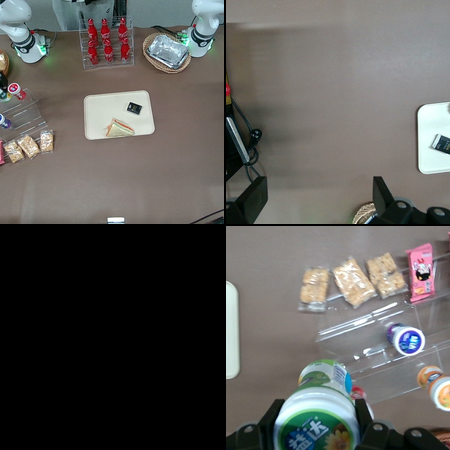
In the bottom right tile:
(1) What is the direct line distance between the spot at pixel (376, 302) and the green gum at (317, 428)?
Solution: approximately 18.1 inches
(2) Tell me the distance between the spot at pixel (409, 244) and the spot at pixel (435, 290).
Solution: approximately 5.4 inches
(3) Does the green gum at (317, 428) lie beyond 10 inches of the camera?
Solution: no
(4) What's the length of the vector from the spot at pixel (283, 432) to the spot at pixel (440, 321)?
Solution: approximately 21.2 inches
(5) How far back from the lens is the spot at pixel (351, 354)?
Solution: approximately 22.3 inches
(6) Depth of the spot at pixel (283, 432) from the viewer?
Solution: approximately 4.7 inches
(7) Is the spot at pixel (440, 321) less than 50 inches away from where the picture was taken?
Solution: yes
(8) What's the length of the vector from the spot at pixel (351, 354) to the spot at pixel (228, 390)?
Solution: approximately 14.5 inches
